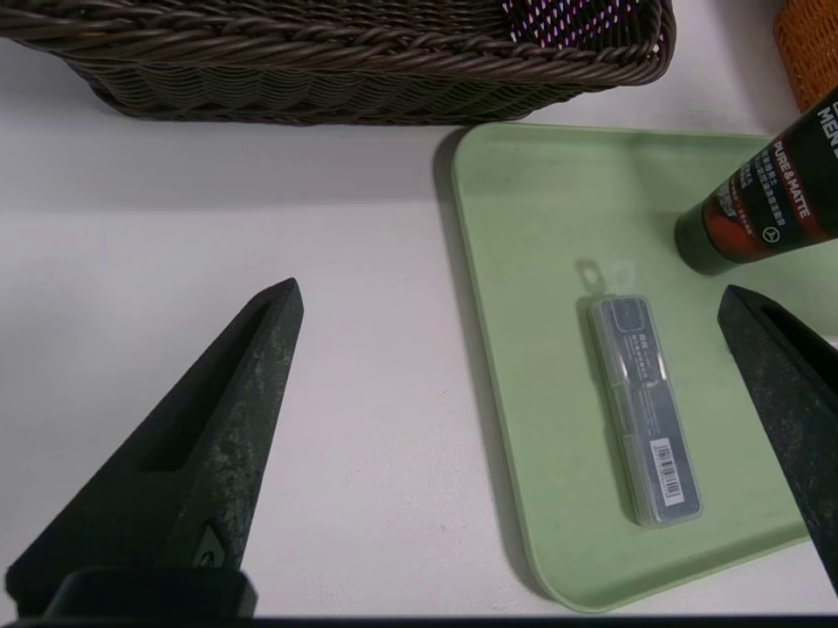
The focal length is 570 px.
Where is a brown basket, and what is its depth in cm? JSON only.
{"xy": [297, 62], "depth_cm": 20.3}
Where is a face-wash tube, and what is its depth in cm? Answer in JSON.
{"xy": [828, 186], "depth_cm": 28.2}
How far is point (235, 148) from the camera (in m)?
0.285
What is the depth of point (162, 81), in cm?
22.7
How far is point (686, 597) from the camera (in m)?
0.299
